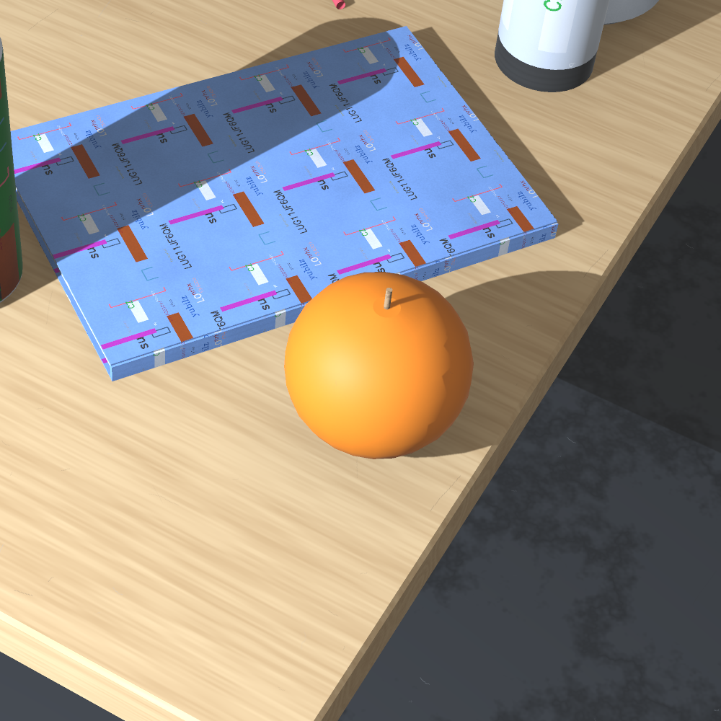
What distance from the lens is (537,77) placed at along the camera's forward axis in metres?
0.897

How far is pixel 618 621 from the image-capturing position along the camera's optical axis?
1.631m

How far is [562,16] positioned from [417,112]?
0.084 metres

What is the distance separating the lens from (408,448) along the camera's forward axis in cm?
71.6

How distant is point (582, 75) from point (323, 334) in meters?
0.274

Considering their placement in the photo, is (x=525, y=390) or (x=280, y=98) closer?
(x=525, y=390)

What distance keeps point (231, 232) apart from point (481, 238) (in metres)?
0.115

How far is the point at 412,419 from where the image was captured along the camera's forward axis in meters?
0.701

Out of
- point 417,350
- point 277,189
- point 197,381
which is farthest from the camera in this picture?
point 277,189

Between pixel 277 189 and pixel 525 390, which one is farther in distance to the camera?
pixel 277 189

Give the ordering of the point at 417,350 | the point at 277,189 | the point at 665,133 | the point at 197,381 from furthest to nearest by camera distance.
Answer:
the point at 665,133
the point at 277,189
the point at 197,381
the point at 417,350

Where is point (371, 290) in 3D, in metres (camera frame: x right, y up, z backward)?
(0.004, 0.028, -0.709)

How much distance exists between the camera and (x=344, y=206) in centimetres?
82.3

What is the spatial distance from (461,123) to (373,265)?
10.8 centimetres

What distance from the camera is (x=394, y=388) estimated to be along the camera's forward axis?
27.27 inches

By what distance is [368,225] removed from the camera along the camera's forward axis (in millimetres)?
817

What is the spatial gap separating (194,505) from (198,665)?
0.244 feet

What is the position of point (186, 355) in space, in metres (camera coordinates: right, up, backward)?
(-0.076, 0.002, -0.769)

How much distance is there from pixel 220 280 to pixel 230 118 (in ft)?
0.349

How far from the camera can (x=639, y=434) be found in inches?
69.91

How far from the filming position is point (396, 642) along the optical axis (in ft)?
5.241

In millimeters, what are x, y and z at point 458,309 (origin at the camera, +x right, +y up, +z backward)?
(44, 23, -802)

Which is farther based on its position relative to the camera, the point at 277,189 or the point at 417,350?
the point at 277,189
